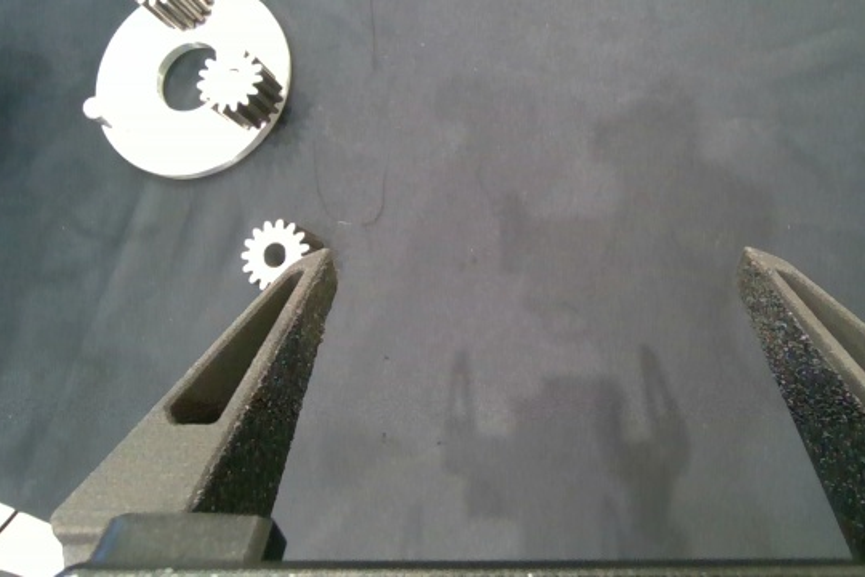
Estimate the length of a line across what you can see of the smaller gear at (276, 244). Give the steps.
Real size ≈ 3.9 cm
Opposite edges: (243, 272), (295, 229)
Apparent size = √((295 − 243)² + (272 − 229)²) = 67 px
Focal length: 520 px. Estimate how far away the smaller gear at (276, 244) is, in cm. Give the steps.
Depth = focal length × real size ÷ apparent size = 520 × 3.9 ÷ 67 = 30.3 cm
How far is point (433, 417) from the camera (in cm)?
29.9
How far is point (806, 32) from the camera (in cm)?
30.2
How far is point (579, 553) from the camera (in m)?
0.277
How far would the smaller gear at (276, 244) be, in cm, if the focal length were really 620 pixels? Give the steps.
Depth = focal length × real size ÷ apparent size = 620 × 3.9 ÷ 67 = 36.1 cm
